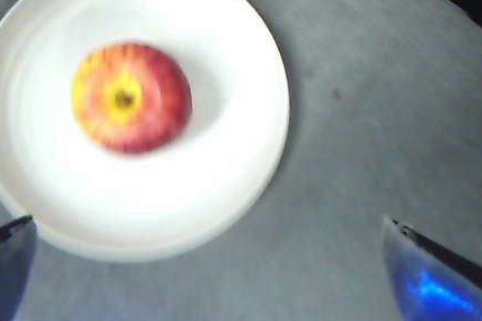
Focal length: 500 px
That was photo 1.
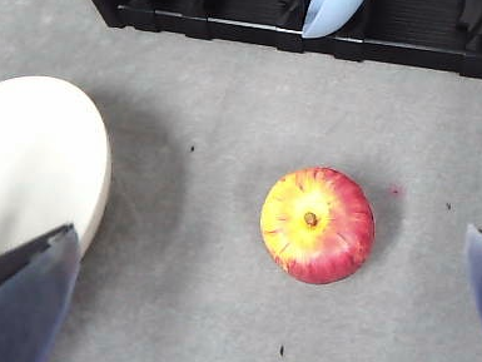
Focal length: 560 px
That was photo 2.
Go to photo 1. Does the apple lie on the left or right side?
Left.
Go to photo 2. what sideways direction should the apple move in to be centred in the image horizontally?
Left.
